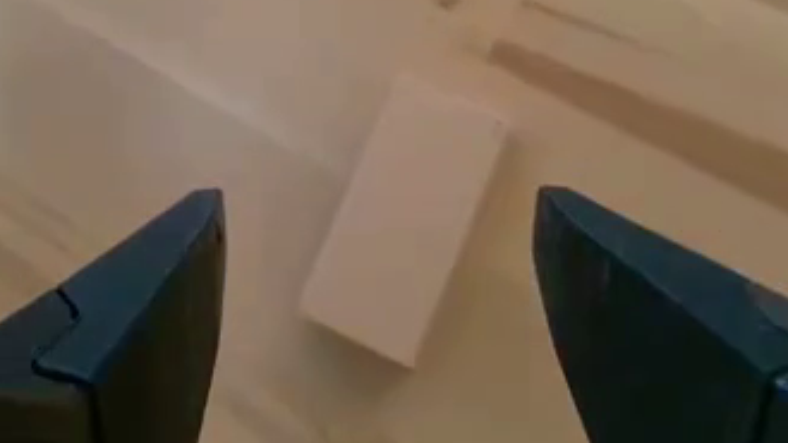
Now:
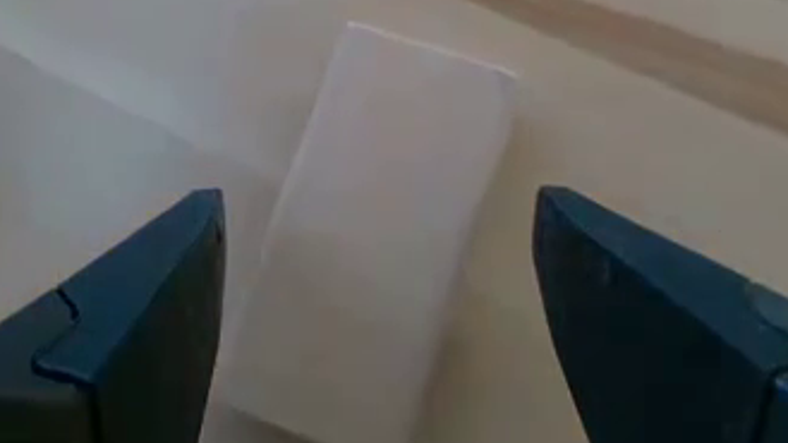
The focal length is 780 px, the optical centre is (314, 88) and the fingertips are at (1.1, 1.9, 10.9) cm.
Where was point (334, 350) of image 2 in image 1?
[376, 289]
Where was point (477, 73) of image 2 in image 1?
[479, 118]
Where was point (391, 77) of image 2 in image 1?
[423, 115]
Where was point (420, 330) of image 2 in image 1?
[434, 283]
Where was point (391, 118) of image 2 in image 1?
[421, 143]
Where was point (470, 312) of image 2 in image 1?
[470, 275]
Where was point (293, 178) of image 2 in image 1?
[357, 179]
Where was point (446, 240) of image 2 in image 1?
[455, 229]
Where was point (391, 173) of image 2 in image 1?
[419, 180]
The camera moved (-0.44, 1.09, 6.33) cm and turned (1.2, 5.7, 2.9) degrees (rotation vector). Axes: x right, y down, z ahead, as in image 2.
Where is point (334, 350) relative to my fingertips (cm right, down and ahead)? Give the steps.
Same point in image 1: (376, 289)
Lens distortion: small
Corrected for the turn = (376, 289) rotated by (-1.2, -5.7, -2.9) degrees = (309, 304)
Disparity in y = 304 − 350 = -46 px
Pixels from centre = 304 − 88 = 216 px
Depth = (focal length × move down − pixels from centre × move ahead) / disparity = (780 × 1.09 − 216 × 6.33) / (-46) = (850.2 − 1367.28) / (-46) = -517.08 / (-46) = 11.2 cm
Right of the camera = (x − centre x) × depth / focal length = (334 − 314) × 11.2 / 780 = 0.3 cm
Down from the camera = (y − centre y) × depth / focal length = (350 − 88) × 11.2 / 780 = 3.8 cm
Offset = (right, down, depth) − fingertips = (0.3, 3.8, 11.2) − (1.1, 1.9, 10.9) = (-0.8, 1.9, 0.3) cm
If I closed now, would that point be between the fingertips? no
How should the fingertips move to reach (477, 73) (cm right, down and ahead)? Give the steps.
Same point in image 1: (479, 118)
Lens distortion: small
Corrected for the turn = (479, 118) rotated by (-1.2, -5.7, -2.9) degrees = (401, 127)
Disparity in x = 401 − 477 = -76 px
Pixels from centre = 401 − 314 = 87 px
Depth = (focal length × move right − pixels from centre × move ahead) / disparity = (780 × (-0.44) − 87 × 6.33) / (-76) = (-343.2 − 550.71) / (-76) = -893.91 / (-76) = 11.8 cm
Right of the camera = (x − centre x) × depth / focal length = (477 − 314) × 11.8 / 780 = 2.5 cm
Down from the camera = (y − centre y) × depth / focal length = (73 − 88) × 11.8 / 780 = -0.2 cm
Offset = (right, down, depth) − fingertips = (2.5, -0.2, 11.8) − (1.1, 1.9, 10.9) = (1.4, -2.1, 0.9) cm
If I closed now, would that point be between the fingertips? no
